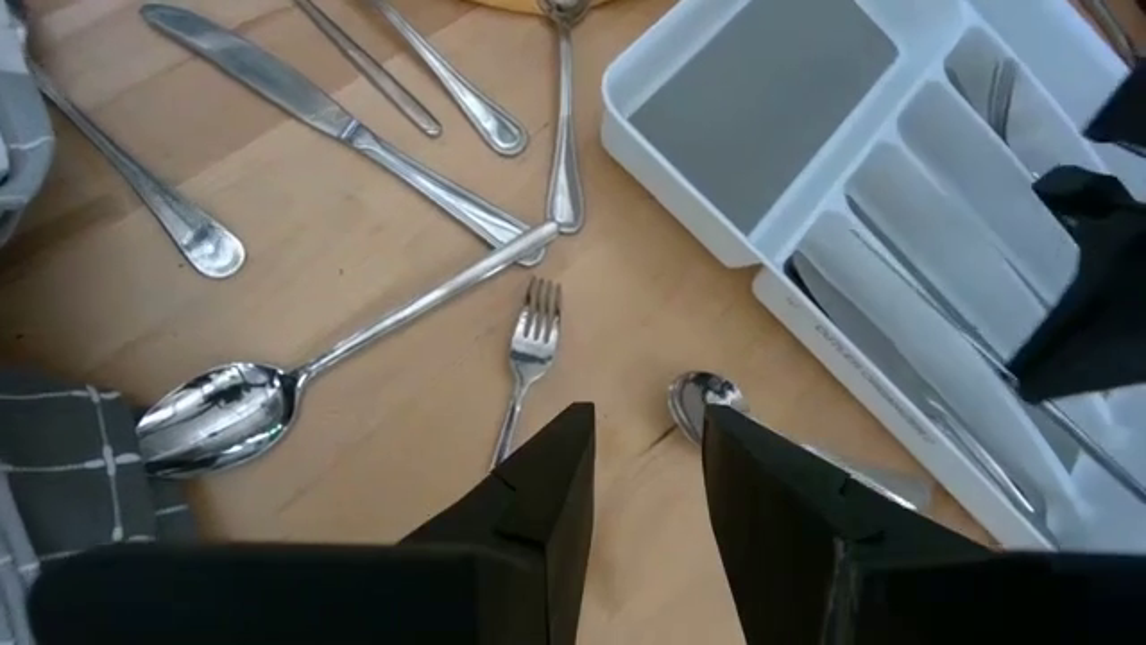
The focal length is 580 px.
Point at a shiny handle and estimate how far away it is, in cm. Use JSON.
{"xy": [484, 217], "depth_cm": 29.1}
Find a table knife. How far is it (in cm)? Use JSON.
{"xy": [248, 63], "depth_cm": 27.5}
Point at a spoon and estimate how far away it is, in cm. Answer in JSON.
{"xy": [221, 420], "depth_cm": 23.0}
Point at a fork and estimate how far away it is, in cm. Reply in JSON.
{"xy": [539, 319], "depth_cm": 28.8}
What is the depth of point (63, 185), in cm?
24.6
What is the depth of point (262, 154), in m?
0.271
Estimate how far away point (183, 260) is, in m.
0.254
